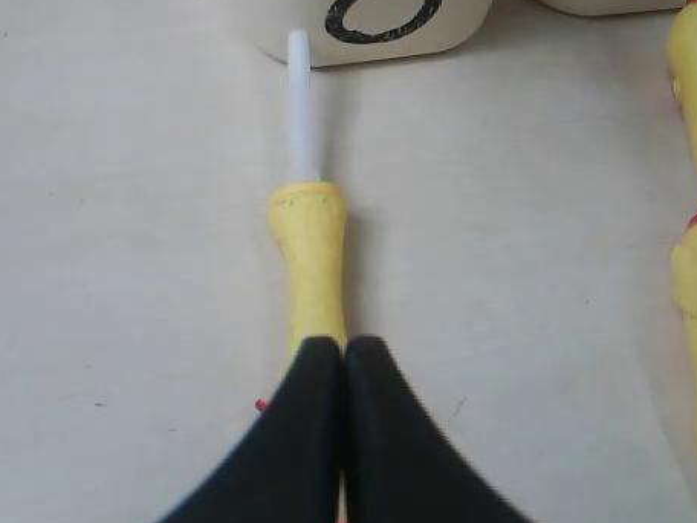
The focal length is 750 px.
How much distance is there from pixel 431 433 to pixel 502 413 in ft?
0.916

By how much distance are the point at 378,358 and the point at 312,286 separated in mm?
232

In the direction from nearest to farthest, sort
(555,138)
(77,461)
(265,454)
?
1. (265,454)
2. (77,461)
3. (555,138)

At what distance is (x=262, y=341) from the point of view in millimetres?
362

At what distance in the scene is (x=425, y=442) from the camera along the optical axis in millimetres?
88

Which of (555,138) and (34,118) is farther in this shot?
(555,138)

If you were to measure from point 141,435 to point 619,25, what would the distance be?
14.93 inches

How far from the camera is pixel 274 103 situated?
42.5 cm

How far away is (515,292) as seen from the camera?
38.7cm

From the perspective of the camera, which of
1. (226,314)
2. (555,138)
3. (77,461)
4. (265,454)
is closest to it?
(265,454)

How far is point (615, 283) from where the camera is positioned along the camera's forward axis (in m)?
0.396

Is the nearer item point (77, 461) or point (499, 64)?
point (77, 461)

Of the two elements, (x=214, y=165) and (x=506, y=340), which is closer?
(x=506, y=340)

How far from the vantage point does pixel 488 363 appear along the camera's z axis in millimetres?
369

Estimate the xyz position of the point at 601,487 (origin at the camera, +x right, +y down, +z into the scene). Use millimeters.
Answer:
(112, 99, 349)

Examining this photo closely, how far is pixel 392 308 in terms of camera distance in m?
0.376

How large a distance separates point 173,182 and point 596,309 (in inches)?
8.96

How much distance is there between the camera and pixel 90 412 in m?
0.339

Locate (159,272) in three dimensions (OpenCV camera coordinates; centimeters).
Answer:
(-9.3, 0.5, 37.1)

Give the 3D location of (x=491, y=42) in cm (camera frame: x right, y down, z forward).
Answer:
(9.0, -13.8, 46.4)

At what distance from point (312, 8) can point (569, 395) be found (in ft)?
0.754

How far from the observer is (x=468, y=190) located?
413 millimetres

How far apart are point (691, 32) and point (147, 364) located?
1.117ft
